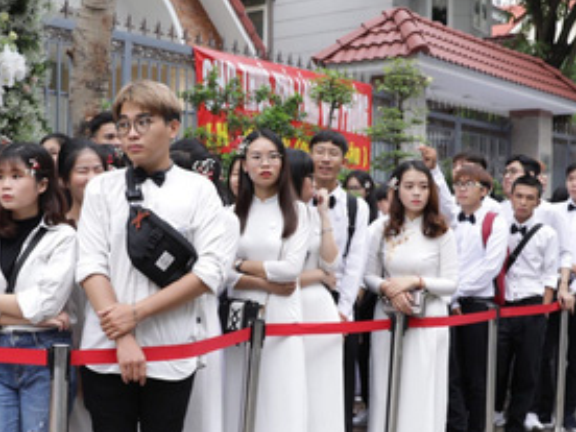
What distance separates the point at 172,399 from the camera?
153 inches

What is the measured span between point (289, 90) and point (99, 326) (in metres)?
6.83

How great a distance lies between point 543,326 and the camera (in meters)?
7.23

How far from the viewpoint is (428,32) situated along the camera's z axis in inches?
495

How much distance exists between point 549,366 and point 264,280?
3728mm

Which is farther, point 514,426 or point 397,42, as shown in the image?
point 397,42

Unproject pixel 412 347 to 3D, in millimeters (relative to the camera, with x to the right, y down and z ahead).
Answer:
(740, 793, 5737)

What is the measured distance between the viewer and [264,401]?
188 inches

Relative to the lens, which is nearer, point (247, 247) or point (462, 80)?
point (247, 247)

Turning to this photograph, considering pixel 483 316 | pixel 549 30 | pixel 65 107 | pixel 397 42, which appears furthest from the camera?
pixel 549 30

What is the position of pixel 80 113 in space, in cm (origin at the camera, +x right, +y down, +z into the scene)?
(-146, -72, 662)

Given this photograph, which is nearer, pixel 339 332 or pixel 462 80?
pixel 339 332

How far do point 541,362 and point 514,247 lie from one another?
3.14ft

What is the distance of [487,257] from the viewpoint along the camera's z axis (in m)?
6.75

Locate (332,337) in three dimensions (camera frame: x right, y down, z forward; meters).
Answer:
(0.24, 0.67, 5.26)

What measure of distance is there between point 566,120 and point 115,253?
14153 millimetres

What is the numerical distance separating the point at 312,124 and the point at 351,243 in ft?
13.7

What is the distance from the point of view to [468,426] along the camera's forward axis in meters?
6.56

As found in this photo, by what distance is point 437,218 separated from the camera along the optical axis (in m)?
5.78

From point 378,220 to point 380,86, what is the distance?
574cm

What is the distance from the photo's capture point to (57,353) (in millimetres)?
3553

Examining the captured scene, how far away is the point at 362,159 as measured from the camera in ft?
36.8

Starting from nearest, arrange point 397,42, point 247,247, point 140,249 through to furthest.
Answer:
point 140,249 < point 247,247 < point 397,42
